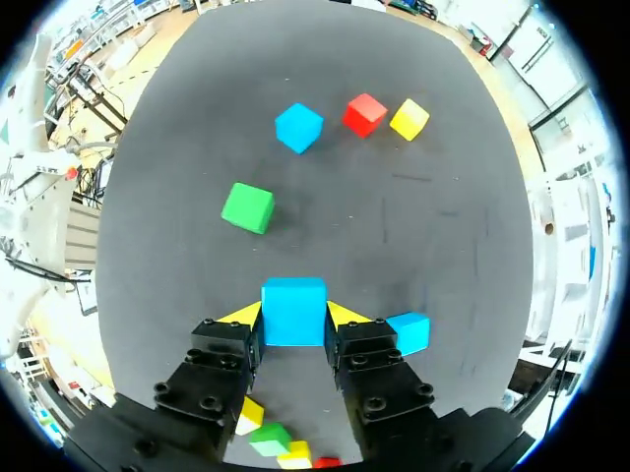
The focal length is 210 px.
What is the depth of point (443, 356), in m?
0.158
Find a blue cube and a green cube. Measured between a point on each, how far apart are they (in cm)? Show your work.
Blue cube: pixel (298, 125), depth ≈ 15.9 cm
Green cube: pixel (248, 208), depth ≈ 14.5 cm
Offset in the image plane ≈ 8.1 cm
Depth offset = 15.9 - 14.5 = 1.4 cm
Distance = sqrt(offset in the image plane^2 + depth offset^2) = sqrt(8.1^2 + 1.4^2) = 8.2 cm
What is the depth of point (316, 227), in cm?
17.5
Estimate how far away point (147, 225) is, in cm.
17.0
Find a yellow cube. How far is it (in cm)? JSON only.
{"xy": [409, 118], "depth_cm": 17.0}
